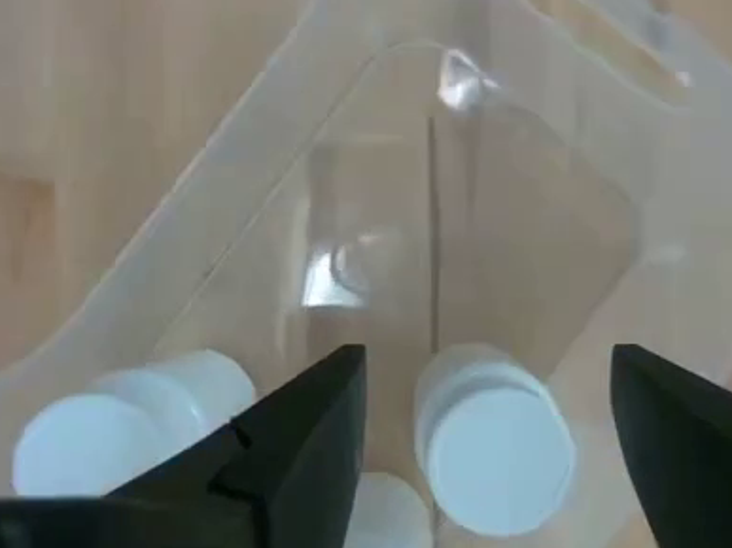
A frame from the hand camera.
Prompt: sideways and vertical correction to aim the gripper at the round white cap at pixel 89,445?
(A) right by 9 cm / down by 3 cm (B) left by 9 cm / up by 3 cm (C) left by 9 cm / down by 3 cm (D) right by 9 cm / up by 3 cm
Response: C

